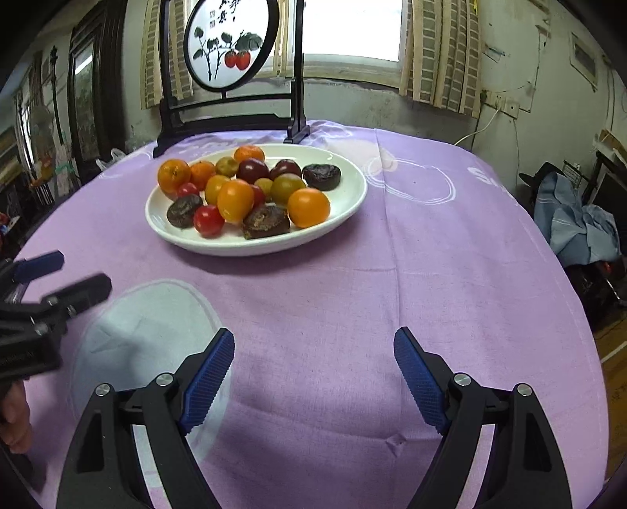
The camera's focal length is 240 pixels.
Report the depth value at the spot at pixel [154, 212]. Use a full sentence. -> In camera coordinates, the spot at pixel [154, 212] has a depth of 214 millimetres.
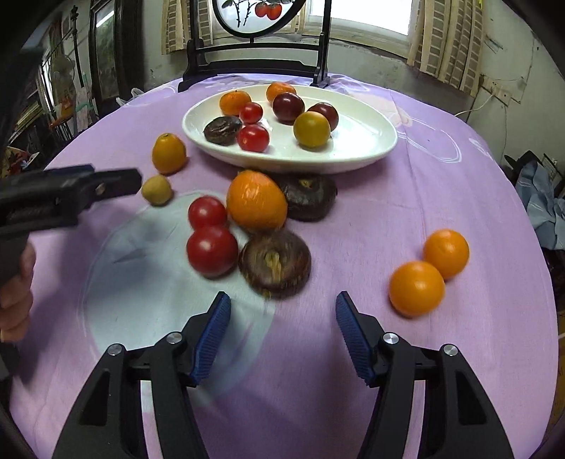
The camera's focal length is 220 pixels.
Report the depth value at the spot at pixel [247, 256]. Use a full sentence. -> In camera coordinates, the spot at pixel [247, 256] has a depth of 123 millimetres.
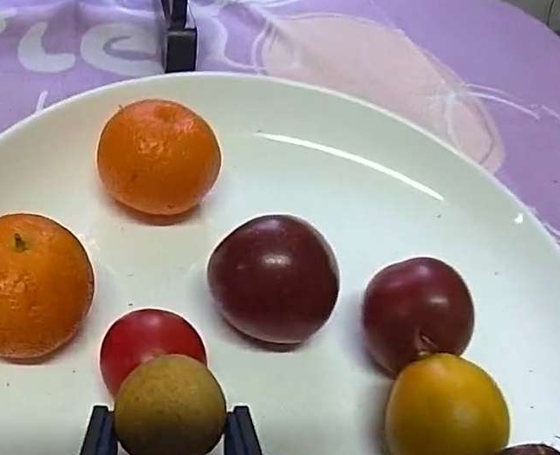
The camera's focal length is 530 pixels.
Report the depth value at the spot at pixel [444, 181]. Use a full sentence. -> In camera coordinates, the spot at pixel [444, 181] has a depth of 242 millimetres.
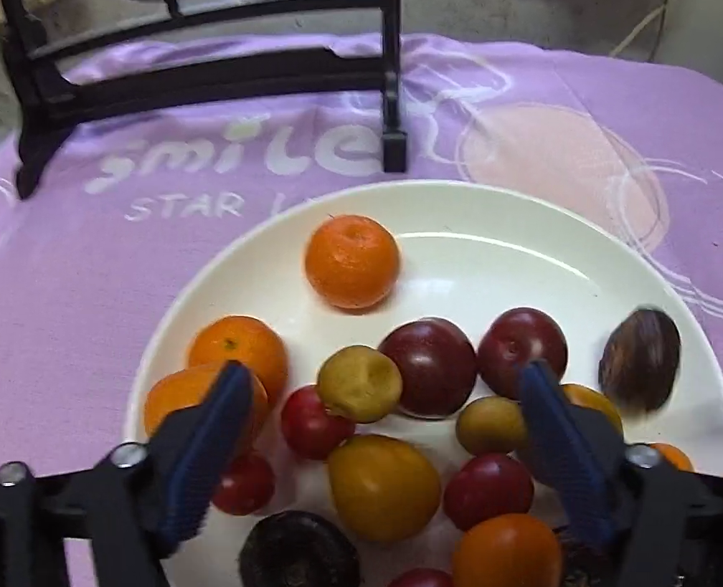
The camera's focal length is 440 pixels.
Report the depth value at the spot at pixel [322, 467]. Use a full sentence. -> In camera coordinates, the spot at pixel [322, 467] has a depth of 173 millimetres.
